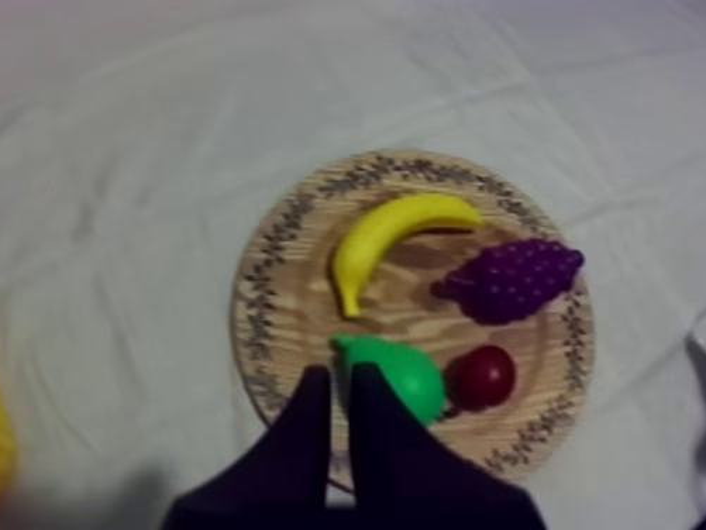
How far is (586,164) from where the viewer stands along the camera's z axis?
1.915ft

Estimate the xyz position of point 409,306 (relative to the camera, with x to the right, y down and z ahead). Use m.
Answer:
(0.048, 0.036, 0.468)

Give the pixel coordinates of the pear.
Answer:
(400, 375)

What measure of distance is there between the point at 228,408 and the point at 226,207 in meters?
0.178

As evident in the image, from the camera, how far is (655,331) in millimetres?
508

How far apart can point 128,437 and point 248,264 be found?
0.173 meters

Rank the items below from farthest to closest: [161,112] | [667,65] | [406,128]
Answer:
[667,65] > [406,128] > [161,112]

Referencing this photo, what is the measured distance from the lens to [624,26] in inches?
29.15

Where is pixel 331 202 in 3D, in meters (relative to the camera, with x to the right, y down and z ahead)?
(-0.019, -0.056, 0.489)

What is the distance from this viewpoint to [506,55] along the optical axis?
635 mm

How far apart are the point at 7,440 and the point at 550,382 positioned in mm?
446

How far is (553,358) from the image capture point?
464 millimetres

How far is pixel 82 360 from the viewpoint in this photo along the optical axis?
399 mm

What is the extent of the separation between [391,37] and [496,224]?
26.7 cm

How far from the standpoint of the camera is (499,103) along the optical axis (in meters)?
0.594

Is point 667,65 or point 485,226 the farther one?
point 667,65

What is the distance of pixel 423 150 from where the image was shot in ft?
1.757

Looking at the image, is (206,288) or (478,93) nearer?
(206,288)
